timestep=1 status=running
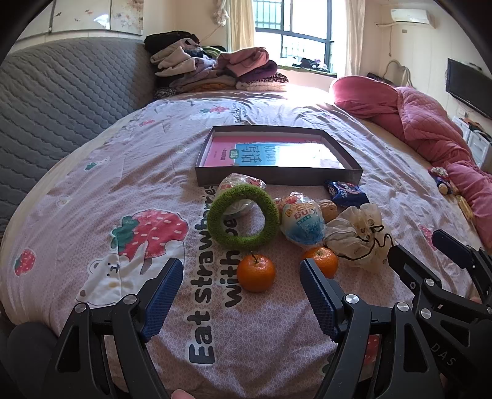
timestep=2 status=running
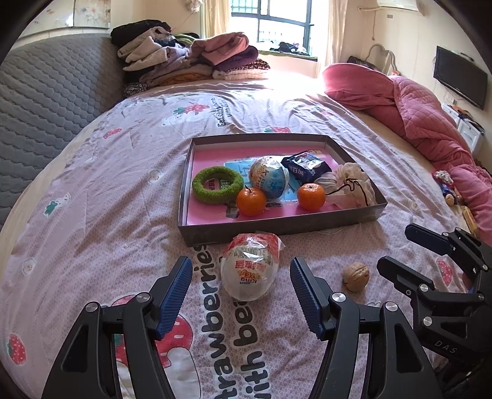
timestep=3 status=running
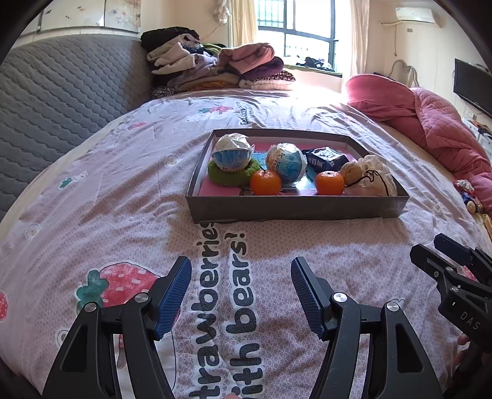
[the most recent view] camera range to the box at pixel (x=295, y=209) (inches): 7.9
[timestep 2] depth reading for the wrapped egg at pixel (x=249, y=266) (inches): 6.1
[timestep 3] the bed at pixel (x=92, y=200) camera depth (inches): 9.2
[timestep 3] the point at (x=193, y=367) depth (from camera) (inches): 3.9
